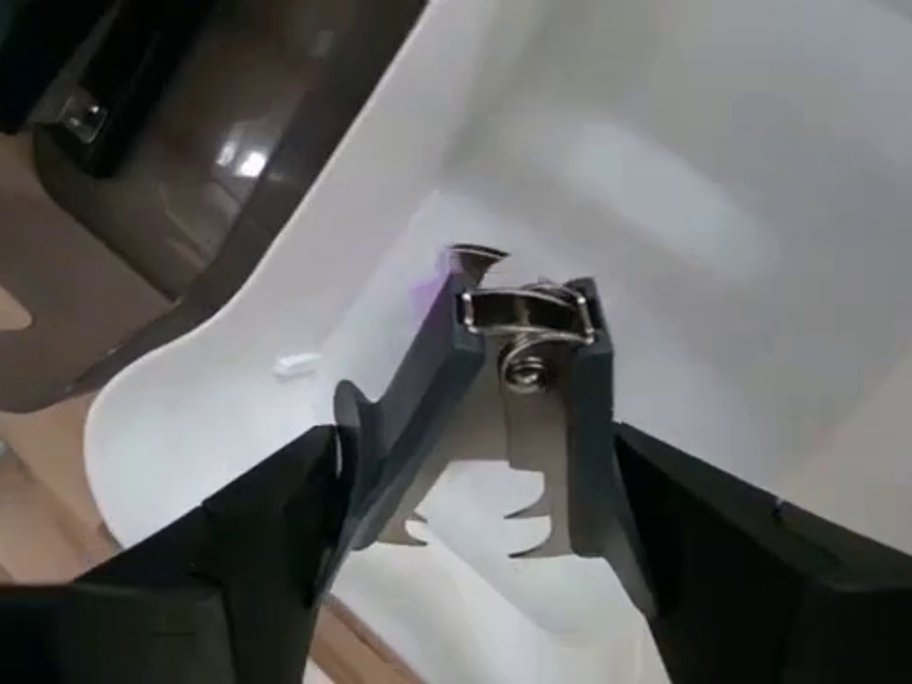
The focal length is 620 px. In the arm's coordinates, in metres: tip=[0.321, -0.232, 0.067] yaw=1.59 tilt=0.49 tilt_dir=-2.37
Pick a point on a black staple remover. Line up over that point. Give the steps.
Black staple remover: pixel (508, 371)
Where the gripper would land: (478, 447)
Error right in the picture ≈ 0.010 m
Error up in the picture ≈ 0.015 m
Picture right, in the arm's axes = (cos(yaw), sin(yaw)) = (cos(1.59), sin(1.59)) = (-0.019, 1.000)
Picture up, in the arm's axes = (-sin(yaw), cos(yaw)) = (-1.000, -0.019)
Move = error right · picture right + error up · picture up = 0.010 · (-0.019, 1.000) + 0.015 · (-1.000, -0.019) = (-0.015, 0.010) m
Target = tip + move = (0.321, -0.232) + (-0.015, 0.010) = (0.306, -0.222) m
Length of the move = √((-0.015)² + 0.010²) = 0.018 m
Lined up before moving (within 0.02 m)? 0.018 < 0.02, so yes
